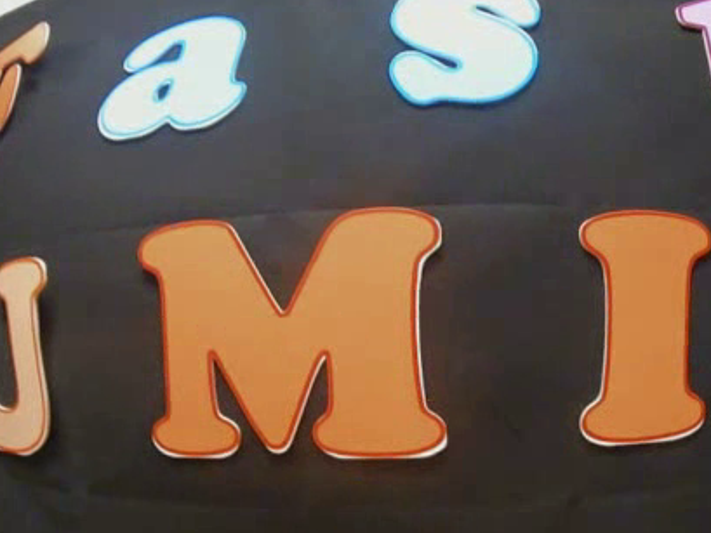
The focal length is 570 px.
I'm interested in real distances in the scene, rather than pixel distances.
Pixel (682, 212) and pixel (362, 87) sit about 40 centimeters from each other.
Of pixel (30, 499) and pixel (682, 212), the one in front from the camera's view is pixel (682, 212).
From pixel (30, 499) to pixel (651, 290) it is 89 centimeters.
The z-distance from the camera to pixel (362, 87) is 63 centimeters.
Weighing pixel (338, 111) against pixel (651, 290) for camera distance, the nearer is pixel (651, 290).
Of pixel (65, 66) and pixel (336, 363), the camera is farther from pixel (65, 66).
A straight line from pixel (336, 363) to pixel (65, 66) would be 64 centimeters long.
